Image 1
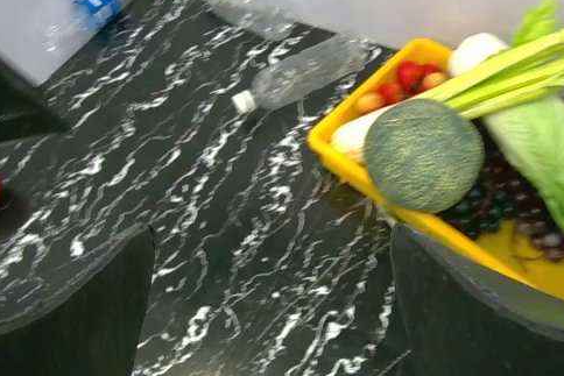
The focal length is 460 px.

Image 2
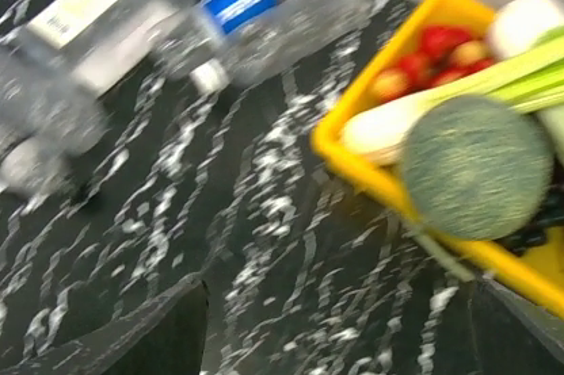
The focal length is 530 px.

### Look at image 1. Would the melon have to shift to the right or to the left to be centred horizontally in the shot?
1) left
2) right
1) left

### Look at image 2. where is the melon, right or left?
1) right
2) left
1) right

